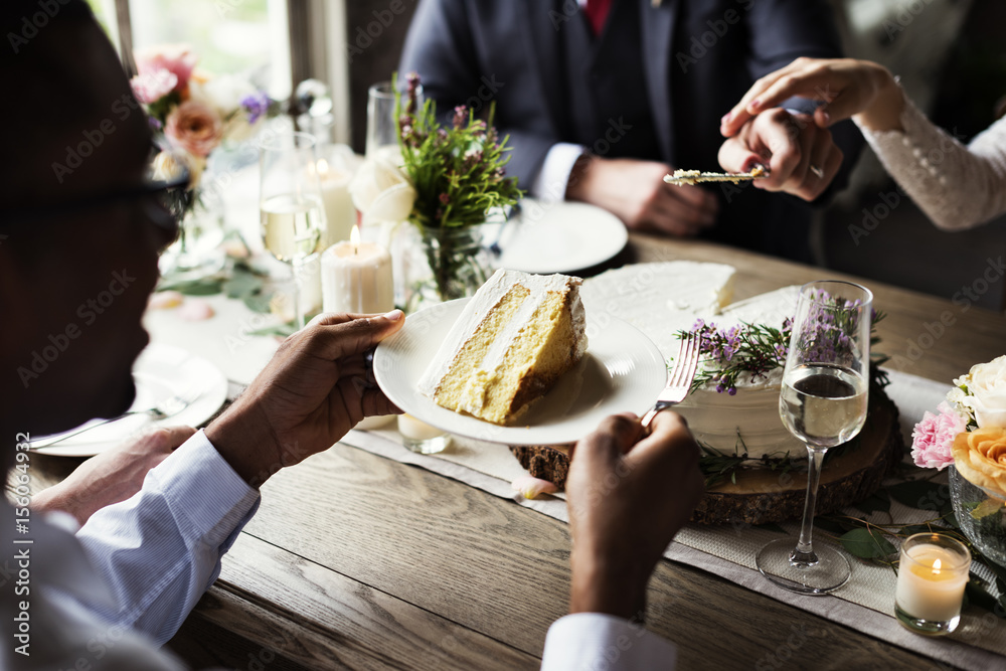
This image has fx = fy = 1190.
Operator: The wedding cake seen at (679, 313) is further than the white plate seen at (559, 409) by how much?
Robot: 20.7 cm
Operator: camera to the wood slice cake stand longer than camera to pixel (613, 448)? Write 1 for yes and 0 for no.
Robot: 1
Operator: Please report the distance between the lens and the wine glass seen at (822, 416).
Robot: 80.3 cm
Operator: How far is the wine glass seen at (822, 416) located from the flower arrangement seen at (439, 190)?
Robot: 47.4 cm
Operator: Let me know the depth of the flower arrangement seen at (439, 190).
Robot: 113.5 cm
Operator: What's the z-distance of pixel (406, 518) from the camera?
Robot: 92.4 cm
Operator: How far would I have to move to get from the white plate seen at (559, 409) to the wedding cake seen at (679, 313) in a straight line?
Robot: 24.8 cm
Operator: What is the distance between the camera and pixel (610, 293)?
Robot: 112.4 cm
